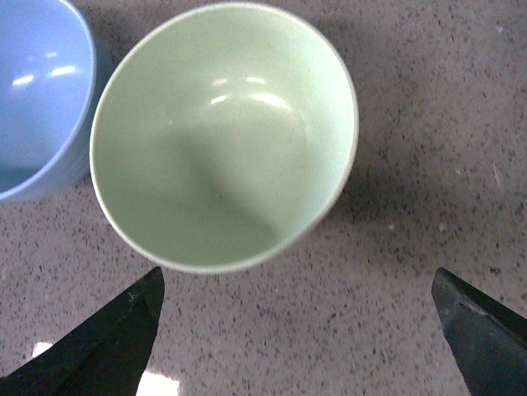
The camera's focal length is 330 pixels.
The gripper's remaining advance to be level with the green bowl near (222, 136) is 5.1in.
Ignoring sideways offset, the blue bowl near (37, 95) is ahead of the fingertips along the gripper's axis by 6.9in.
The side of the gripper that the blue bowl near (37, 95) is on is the left.
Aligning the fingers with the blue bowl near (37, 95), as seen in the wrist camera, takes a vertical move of 0.7in up.
